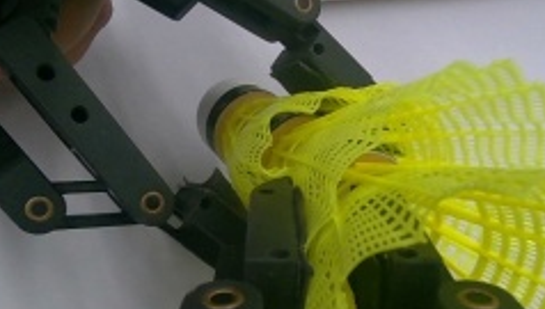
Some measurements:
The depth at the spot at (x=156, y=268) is 165 mm.
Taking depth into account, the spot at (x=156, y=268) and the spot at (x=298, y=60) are 87 mm apart.
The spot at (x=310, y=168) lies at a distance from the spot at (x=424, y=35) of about 184 mm.
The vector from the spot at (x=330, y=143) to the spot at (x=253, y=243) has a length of 38 mm.
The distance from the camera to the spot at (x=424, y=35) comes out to 262 mm.
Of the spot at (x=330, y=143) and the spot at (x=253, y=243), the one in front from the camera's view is the spot at (x=253, y=243).
